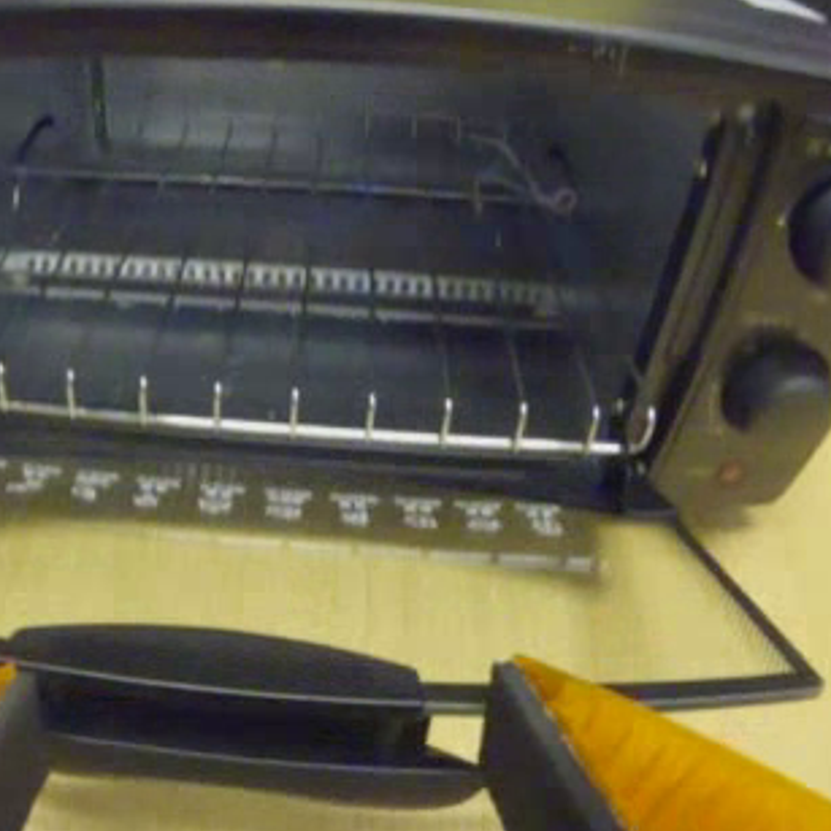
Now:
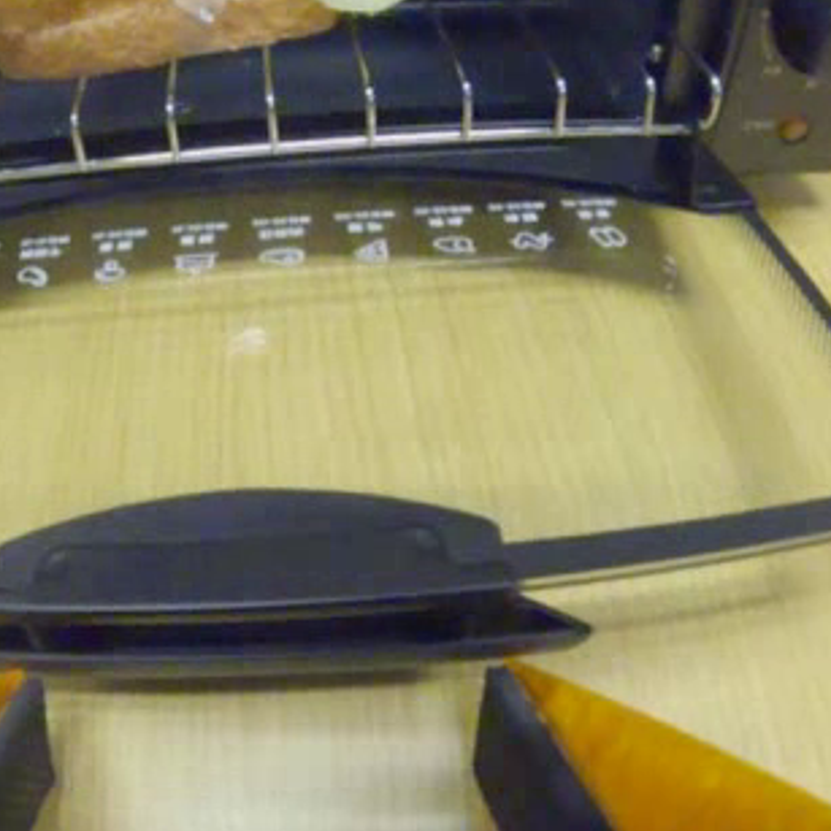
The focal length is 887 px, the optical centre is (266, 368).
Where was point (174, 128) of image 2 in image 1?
[218, 403]
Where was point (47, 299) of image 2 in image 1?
[94, 516]
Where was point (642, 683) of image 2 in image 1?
out of view
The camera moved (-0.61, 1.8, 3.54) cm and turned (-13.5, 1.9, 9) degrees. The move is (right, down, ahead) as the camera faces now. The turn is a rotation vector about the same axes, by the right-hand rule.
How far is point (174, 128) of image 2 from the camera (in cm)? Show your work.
In image 1: (218, 403)
Lens distortion: too large to triangulate
Depth ~ 23.1 cm
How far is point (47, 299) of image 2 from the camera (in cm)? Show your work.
In image 1: (94, 516)
Lens distortion: too large to triangulate
Depth ~ 24.6 cm
